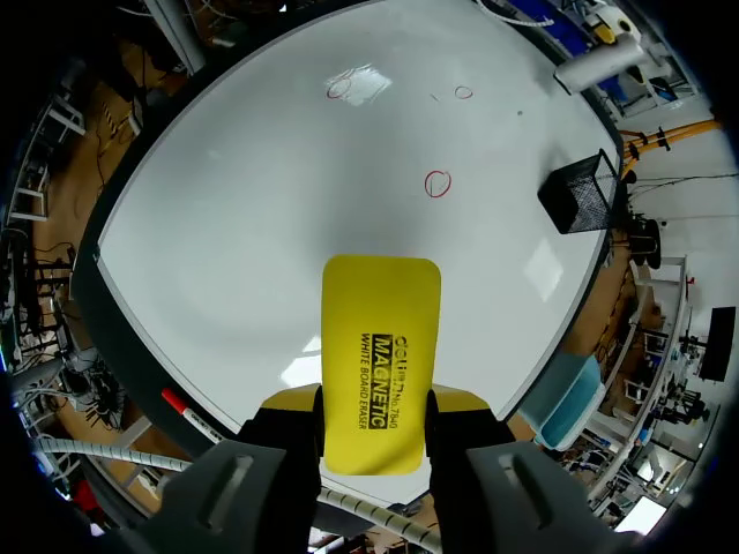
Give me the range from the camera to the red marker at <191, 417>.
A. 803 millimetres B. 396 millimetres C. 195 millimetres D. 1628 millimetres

C.

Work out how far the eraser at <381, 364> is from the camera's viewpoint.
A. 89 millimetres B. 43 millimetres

A.

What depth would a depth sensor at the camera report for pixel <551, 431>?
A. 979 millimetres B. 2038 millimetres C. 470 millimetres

A.

